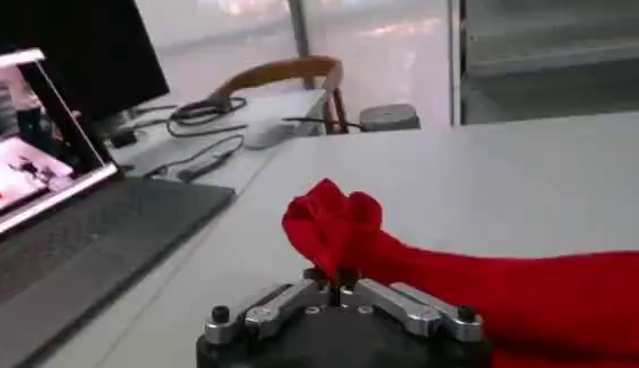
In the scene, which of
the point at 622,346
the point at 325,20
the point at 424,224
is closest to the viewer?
the point at 622,346

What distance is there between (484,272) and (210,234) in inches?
11.61

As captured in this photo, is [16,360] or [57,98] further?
[57,98]

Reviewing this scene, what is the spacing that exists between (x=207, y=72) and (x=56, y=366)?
2028 mm

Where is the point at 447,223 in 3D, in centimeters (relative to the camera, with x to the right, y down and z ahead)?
(12.7, 3.9, 37.4)

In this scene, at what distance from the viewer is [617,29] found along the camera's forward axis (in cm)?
122.1

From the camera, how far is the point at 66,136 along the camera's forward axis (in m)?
0.560

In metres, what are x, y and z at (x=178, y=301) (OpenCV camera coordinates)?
(-0.130, 0.107, 0.336)

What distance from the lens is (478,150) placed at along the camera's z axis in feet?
1.657

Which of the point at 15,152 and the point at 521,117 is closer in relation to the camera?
the point at 15,152

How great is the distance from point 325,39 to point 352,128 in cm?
46.8

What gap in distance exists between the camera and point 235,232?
1.395ft

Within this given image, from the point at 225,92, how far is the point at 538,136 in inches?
53.54

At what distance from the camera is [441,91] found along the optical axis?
5.919ft

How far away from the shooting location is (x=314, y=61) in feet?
5.599

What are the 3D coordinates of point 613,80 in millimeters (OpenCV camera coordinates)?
(1090, -384, 1395)

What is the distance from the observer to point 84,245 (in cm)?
42.9

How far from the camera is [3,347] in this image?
299mm

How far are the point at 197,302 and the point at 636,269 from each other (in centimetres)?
33.1

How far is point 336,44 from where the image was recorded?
1845mm

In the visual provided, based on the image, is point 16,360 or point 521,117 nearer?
point 16,360

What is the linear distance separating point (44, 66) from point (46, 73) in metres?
0.012

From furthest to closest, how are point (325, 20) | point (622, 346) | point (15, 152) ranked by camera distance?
point (325, 20) → point (15, 152) → point (622, 346)
